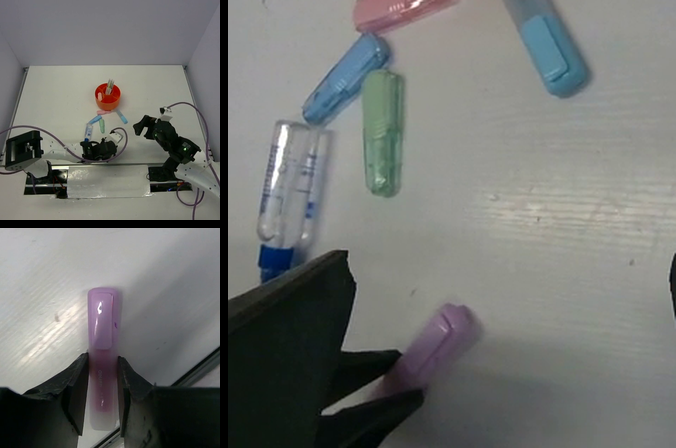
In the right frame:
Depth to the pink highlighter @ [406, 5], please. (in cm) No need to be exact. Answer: Approximately 37 cm.
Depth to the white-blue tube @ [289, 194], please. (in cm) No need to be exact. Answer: Approximately 41 cm.
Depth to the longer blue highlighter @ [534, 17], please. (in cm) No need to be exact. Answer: Approximately 31 cm.
